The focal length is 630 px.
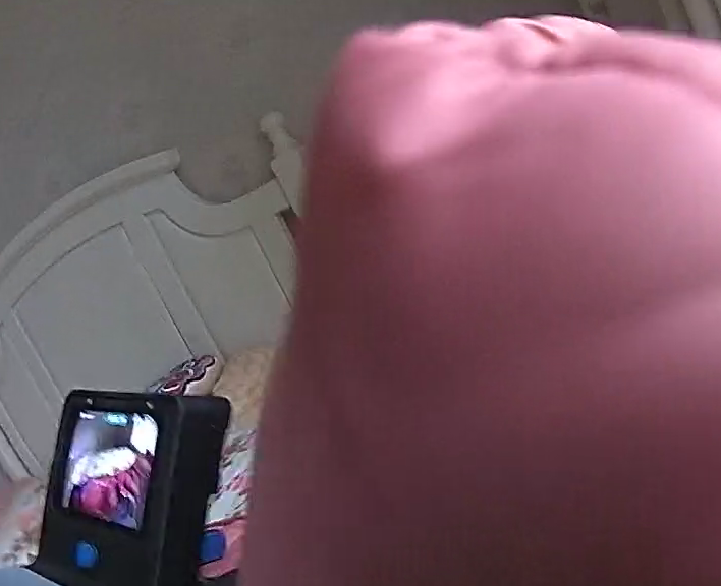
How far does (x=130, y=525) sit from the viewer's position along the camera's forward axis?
9.13 inches

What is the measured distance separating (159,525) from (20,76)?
1744mm

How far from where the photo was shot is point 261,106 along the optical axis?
4.521ft

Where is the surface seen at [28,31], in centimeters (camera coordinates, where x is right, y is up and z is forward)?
(-97.0, 72.6, 149.0)

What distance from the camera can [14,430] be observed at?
6.327ft

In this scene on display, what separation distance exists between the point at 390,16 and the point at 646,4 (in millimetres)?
584

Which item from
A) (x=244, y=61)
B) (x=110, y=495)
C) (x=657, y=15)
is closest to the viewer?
(x=110, y=495)

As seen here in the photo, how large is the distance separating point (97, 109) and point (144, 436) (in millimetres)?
1485

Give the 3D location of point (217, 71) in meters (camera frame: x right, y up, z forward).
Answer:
(-0.346, 0.510, 1.379)

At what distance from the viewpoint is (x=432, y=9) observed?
121.8 cm

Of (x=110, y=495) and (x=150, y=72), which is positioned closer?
(x=110, y=495)

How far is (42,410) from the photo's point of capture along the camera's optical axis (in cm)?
184.3

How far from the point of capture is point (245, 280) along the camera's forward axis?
4.874 feet

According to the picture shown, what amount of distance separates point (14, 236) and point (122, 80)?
616 mm

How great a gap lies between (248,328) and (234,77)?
0.595 meters

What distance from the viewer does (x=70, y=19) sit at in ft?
4.731

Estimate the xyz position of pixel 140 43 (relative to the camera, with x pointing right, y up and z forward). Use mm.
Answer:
(-566, 611, 1409)

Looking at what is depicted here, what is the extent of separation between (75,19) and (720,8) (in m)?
1.528

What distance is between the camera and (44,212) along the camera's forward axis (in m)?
1.591

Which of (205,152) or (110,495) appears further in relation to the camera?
(205,152)

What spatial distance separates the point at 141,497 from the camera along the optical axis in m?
0.236

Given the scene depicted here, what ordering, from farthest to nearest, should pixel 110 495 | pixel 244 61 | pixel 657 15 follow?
pixel 244 61 → pixel 657 15 → pixel 110 495

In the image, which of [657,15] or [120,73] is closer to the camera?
[657,15]
